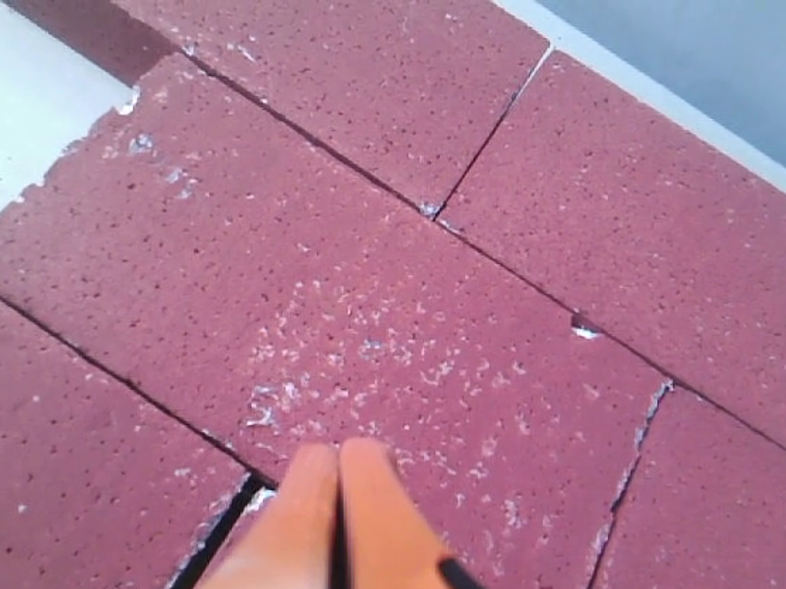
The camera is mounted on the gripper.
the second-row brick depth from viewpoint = 25.4cm
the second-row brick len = 23.2cm
